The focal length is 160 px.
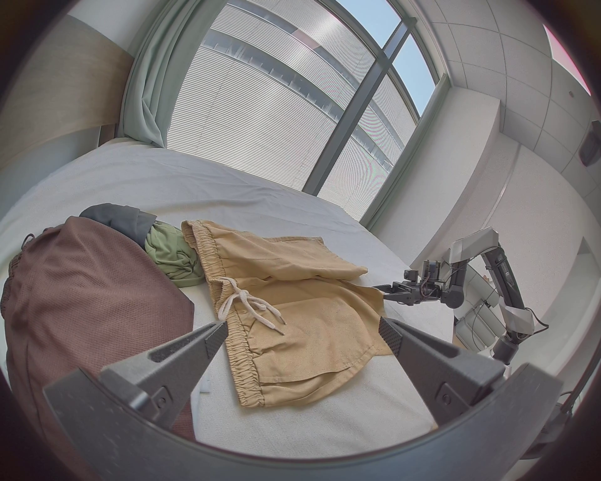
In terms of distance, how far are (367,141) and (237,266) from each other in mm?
1816

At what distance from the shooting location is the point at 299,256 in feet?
1.366

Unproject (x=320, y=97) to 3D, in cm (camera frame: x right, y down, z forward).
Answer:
(16.6, -119.2, 107.7)

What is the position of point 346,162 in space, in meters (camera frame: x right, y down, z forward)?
(0.467, -0.789, 1.517)

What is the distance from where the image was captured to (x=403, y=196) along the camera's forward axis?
185.0 centimetres

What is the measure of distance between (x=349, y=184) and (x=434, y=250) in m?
1.673

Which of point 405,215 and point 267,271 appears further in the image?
point 405,215

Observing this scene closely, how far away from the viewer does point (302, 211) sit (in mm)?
880

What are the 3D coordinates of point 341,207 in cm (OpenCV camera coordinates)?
(49.5, -40.0, 187.2)

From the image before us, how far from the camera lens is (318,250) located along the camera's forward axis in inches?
21.40

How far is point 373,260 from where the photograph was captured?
2.493ft

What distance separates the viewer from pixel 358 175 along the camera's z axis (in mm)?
1705

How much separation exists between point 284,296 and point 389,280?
1.761 ft

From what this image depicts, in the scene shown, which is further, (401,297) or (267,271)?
(401,297)

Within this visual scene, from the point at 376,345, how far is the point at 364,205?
6.658 feet

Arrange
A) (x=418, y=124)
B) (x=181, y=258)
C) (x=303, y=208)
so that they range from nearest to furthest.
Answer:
(x=181, y=258)
(x=303, y=208)
(x=418, y=124)

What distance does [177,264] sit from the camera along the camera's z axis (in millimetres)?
210

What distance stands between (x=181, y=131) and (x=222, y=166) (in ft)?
1.212

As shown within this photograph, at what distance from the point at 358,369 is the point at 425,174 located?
7.553ft

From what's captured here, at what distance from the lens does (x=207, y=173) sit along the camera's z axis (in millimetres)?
668

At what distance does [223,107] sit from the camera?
2.638ft

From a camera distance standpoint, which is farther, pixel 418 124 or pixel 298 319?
pixel 418 124

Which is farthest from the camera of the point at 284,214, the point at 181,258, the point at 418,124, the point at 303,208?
the point at 418,124
